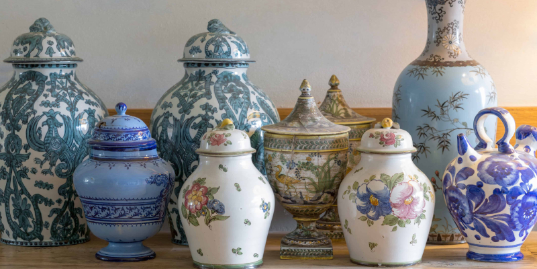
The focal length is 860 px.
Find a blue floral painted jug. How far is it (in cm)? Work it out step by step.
Pixel: (124, 186)
Endpoints: (120, 103), (127, 260)
Apparent size = sqrt((127 - 120)^2 + (260 - 103)^2) = 157 px
Physical size: about 27.7 cm
Depth = focal length * physical size / apparent size = 860 * 27.7 / 157 = 151.7 cm
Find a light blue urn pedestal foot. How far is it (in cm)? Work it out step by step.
Pixel: (125, 252)
Endpoints: (95, 254), (154, 252)
Apparent size = sqrt((154 - 95)^2 + (254 - 252)^2) = 59 px
Physical size: about 10.7 cm
Depth = focal length * physical size / apparent size = 860 * 10.7 / 59 = 156.0 cm
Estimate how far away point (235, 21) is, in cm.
186.4
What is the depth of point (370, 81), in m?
1.876
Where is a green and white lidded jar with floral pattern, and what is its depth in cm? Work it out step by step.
Pixel: (208, 105)
Endpoints: (172, 241), (234, 33)
Apparent size = sqrt((234 - 172)^2 + (241 - 33)^2) = 217 px
Physical size: about 41.0 cm
Depth = focal length * physical size / apparent size = 860 * 41.0 / 217 = 162.5 cm
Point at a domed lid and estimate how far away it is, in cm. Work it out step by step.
Pixel: (305, 118)
Endpoints: (261, 127), (350, 128)
Apparent size = sqrt((350 - 261)^2 + (128 - 127)^2) = 89 px
Physical size: about 15.9 cm
Depth = focal length * physical size / apparent size = 860 * 15.9 / 89 = 153.6 cm
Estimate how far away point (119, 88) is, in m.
1.879
